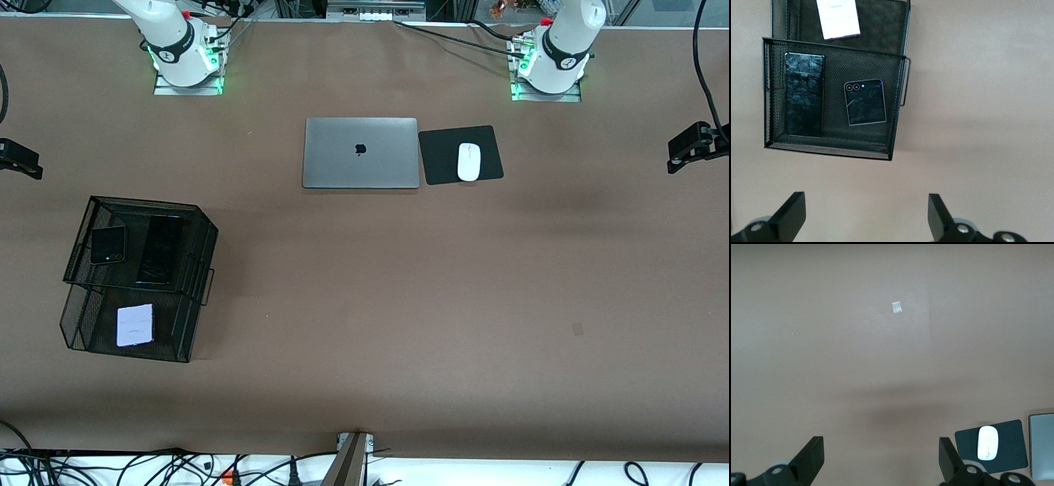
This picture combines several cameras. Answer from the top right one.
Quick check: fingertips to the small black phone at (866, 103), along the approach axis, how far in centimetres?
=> About 23 cm
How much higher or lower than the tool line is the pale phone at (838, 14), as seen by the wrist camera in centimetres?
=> Up by 25 cm
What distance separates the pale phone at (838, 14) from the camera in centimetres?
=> About 44 cm
